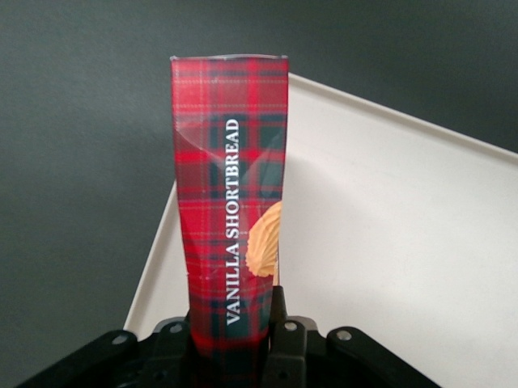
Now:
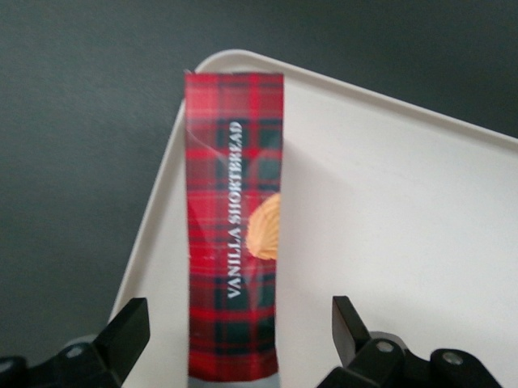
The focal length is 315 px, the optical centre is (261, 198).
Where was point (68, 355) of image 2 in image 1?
on the gripper
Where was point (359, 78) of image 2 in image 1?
[366, 91]
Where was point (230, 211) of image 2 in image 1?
moved
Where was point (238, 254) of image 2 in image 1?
moved
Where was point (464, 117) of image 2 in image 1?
[464, 131]
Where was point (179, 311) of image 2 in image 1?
hidden
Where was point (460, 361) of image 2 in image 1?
on the gripper
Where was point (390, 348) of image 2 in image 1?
on the gripper
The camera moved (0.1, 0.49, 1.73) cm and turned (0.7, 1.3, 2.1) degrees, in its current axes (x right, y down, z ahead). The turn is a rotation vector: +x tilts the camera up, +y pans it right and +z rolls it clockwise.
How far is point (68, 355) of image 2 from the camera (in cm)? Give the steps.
In image 1: it moves with the camera, so can't triangulate
Depth ~ 10.1 cm
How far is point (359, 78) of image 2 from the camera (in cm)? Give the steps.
In image 1: (366, 91)
Lens distortion: small
With the camera's turn undone = (366, 91) rotated by (-0.7, -1.3, -2.1) degrees = (354, 92)
Disparity in y = 92 - 78 = 14 px
Pixels from centre = 92 - 198 = -106 px
Depth = (focal length * move down - pixels from centre * move ahead) / disparity = (315 * 0.49 - (-106) * 1.73) / 14 = (154.35 - (-183.38)) / 14 = 337.73 / 14 = 24.1 cm
